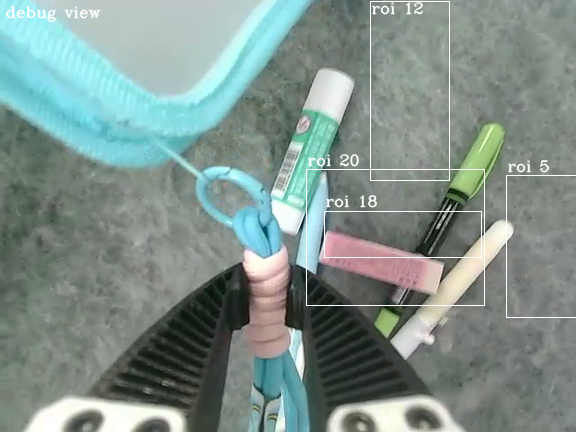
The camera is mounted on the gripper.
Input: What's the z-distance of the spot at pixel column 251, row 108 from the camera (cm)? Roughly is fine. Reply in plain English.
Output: About 21 cm from the camera.
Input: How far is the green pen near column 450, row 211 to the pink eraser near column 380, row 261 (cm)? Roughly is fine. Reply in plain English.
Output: My estimate is 5 cm.
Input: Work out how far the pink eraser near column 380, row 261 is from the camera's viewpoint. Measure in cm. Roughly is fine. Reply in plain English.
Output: Depth: 20 cm.
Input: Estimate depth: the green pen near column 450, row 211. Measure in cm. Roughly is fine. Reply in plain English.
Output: The depth is 21 cm.
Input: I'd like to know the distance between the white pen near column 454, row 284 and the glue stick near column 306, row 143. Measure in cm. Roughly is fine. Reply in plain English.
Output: It comes to 11 cm.
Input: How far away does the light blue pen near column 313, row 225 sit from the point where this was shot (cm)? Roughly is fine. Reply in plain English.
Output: Depth: 20 cm.
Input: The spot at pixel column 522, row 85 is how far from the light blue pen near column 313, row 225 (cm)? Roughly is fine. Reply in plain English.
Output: Roughly 14 cm.
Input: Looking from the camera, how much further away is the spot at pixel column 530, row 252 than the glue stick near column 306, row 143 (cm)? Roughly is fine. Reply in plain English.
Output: Approximately 3 cm.
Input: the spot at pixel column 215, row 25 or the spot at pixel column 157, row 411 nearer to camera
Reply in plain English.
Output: The spot at pixel column 157, row 411 is closer.
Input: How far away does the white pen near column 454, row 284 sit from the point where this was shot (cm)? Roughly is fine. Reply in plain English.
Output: Approximately 22 cm.
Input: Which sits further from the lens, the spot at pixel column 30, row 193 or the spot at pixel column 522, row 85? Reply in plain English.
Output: The spot at pixel column 522, row 85 sits farther back.
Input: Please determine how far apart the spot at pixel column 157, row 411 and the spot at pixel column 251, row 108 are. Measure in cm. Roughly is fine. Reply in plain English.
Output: It comes to 16 cm.
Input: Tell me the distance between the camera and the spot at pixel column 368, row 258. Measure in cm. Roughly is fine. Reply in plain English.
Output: Depth: 20 cm.
